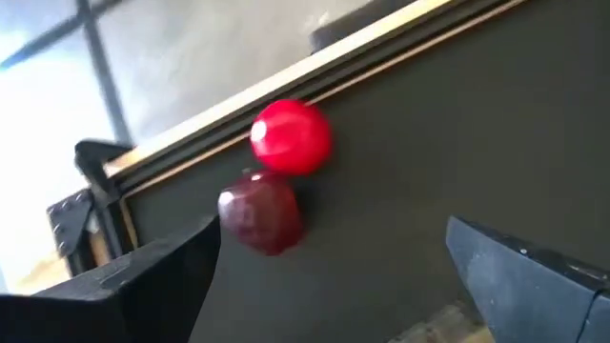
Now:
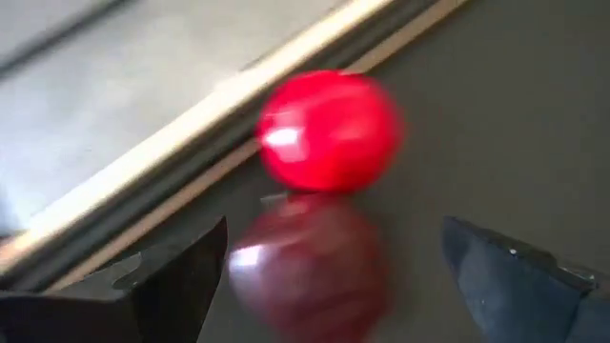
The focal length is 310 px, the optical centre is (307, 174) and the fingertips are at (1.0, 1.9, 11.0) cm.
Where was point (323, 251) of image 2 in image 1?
[258, 204]
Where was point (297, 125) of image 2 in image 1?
[262, 134]
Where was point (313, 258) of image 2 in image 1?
[257, 206]
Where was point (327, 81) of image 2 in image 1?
[282, 110]
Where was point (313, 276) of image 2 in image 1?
[257, 216]
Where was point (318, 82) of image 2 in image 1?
[278, 109]
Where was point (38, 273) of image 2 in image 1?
[135, 177]
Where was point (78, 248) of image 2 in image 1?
[160, 165]
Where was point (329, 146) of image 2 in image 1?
[277, 149]
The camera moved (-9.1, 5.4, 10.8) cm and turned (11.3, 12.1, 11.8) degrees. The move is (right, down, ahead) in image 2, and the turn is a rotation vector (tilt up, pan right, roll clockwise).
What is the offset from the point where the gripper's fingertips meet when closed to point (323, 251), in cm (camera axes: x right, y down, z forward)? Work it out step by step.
Same point in image 1: (258, 204)
Lens distortion: small
Without the rotation = (258, 204) rotated by (-11.3, -12.1, -11.8) degrees = (199, 289)
Disparity in x = 199 - 323 = -124 px
Pixels from centre = 199 - 307 = -108 px
Depth = (focal length * move right - pixels from centre * move ahead) / disparity = (310 * (-9.1) - (-108) * 10.8) / (-124) = (-2821 - (-1166.4)) / (-124) = -1654.6 / (-124) = 13.3 cm
Right of the camera = (x - centre x) * depth / focal length = (323 - 307) * 13.3 / 310 = 0.7 cm
Down from the camera = (y - centre y) * depth / focal length = (251 - 174) * 13.3 / 310 = 3.3 cm
Offset = (right, down, depth) - fingertips = (0.7, 3.3, 13.3) - (1.0, 1.9, 11.0) = (-0.3, 1.4, 2.3) cm
Between the fingers? no
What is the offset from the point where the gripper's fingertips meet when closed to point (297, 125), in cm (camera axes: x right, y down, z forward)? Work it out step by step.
Same point in image 1: (262, 134)
Lens distortion: small
Without the rotation = (262, 134) rotated by (-11.3, -12.1, -11.8) degrees = (191, 212)
Disparity in x = 191 - 297 = -106 px
Pixels from centre = 191 - 307 = -116 px
Depth = (focal length * move right - pixels from centre * move ahead) / disparity = (310 * (-9.1) - (-116) * 10.8) / (-106) = (-2821 - (-1252.8)) / (-106) = -1568.2 / (-106) = 14.8 cm
Right of the camera = (x - centre x) * depth / focal length = (297 - 307) * 14.8 / 310 = -0.5 cm
Down from the camera = (y - centre y) * depth / focal length = (125 - 174) * 14.8 / 310 = -2.3 cm
Offset = (right, down, depth) - fingertips = (-0.5, -2.3, 14.8) - (1.0, 1.9, 11.0) = (-1.5, -4.2, 3.8) cm
Between the fingers? no
